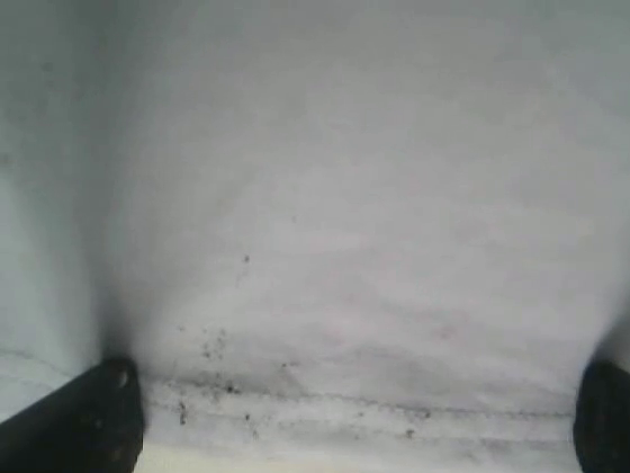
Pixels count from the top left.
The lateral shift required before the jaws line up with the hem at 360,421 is 1 mm right.
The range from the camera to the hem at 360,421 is 118 mm.
